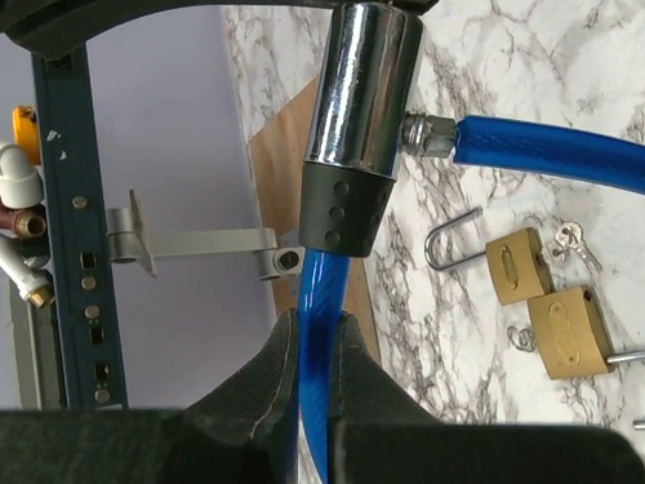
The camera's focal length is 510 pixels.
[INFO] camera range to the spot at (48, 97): 44.0 centimetres.
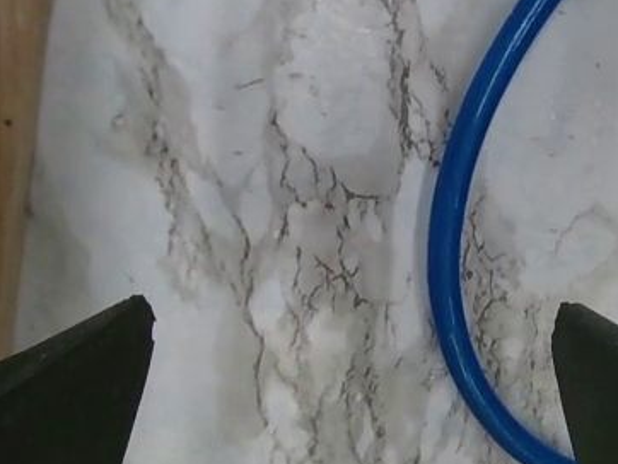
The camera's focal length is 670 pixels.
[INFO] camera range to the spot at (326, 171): 25.7 centimetres.
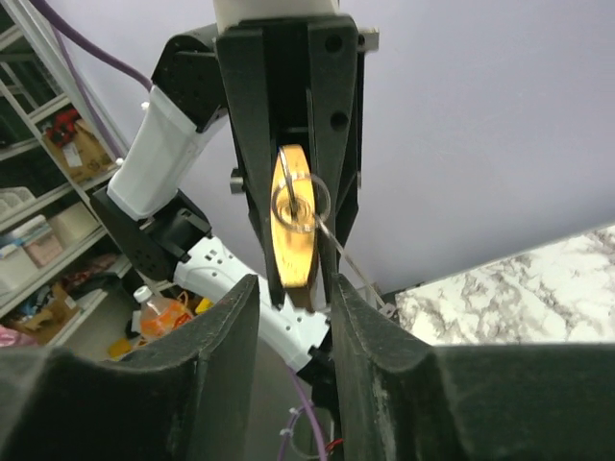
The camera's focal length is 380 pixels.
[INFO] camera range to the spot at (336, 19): 16.7 centimetres.
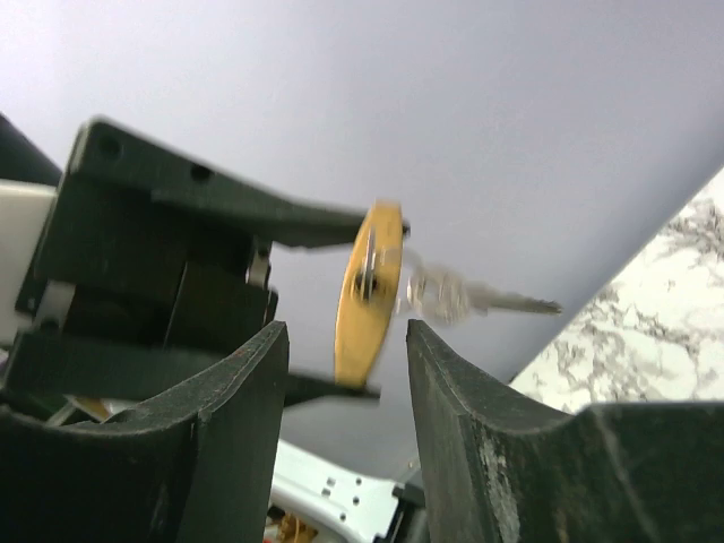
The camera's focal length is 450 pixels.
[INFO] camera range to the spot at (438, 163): 60.6 centimetres.
